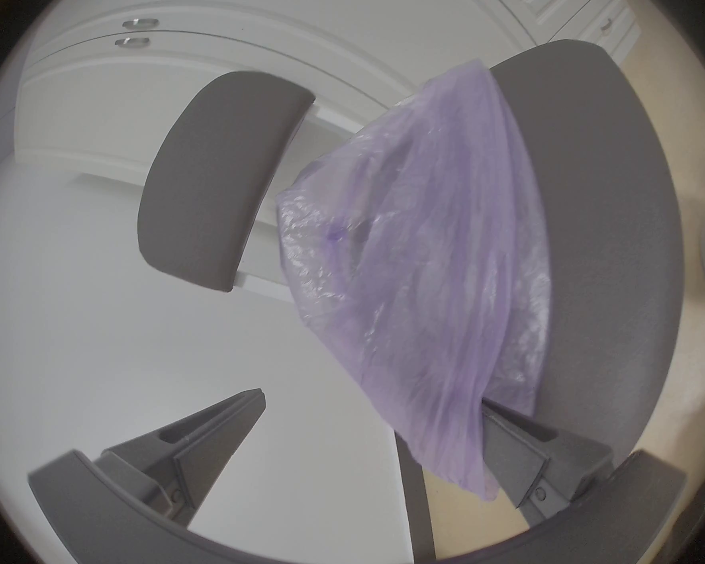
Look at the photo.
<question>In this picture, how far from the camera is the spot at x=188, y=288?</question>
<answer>50.9 centimetres</answer>
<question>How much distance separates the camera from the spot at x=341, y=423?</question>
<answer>51.5 centimetres</answer>
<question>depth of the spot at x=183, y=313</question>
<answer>45.7 centimetres</answer>
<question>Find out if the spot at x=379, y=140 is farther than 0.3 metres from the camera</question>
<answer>no</answer>
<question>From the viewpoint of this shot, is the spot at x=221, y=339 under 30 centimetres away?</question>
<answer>no</answer>
